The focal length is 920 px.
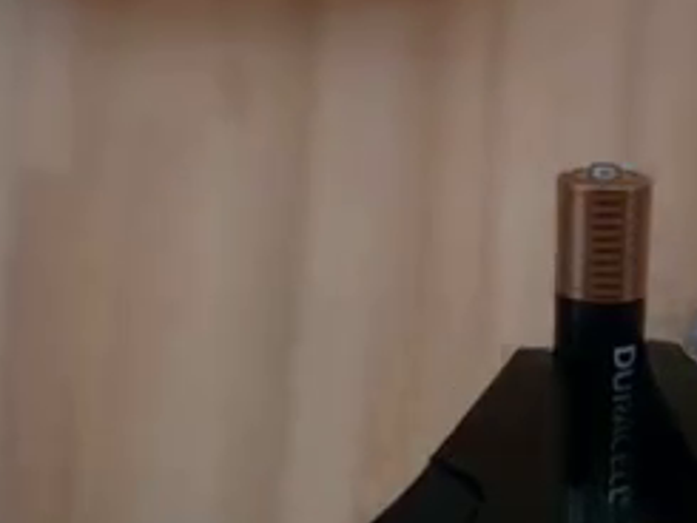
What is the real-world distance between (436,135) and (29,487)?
6.29 inches

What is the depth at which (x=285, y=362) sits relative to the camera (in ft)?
0.903

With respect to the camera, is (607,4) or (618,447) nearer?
(618,447)

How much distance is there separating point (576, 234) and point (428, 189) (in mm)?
172

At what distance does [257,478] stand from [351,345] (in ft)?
0.156

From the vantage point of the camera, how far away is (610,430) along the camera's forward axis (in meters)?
0.093

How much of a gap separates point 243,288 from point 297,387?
0.033m

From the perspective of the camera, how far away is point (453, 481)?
0.072m

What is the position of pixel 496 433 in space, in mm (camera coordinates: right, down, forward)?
(13, 15, 80)

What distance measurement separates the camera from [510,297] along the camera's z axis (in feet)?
0.849

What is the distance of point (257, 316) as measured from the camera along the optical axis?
278 mm

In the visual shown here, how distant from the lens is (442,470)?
0.244ft

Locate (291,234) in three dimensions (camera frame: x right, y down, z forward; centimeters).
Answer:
(-1.5, -0.8, 27.5)

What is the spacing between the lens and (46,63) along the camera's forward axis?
295 mm

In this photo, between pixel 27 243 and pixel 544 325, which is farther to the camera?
pixel 27 243

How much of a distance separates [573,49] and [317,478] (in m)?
0.144

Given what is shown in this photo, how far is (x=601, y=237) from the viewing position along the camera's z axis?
9.3 centimetres

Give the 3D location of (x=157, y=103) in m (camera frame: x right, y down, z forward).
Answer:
(-0.055, -0.047, 0.286)

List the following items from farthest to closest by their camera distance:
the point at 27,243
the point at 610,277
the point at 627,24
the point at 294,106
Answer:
1. the point at 27,243
2. the point at 294,106
3. the point at 627,24
4. the point at 610,277

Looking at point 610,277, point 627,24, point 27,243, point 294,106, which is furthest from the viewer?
point 27,243

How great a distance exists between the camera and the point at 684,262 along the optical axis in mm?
246

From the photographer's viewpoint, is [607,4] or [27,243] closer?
[607,4]

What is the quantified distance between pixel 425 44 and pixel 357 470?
124 mm
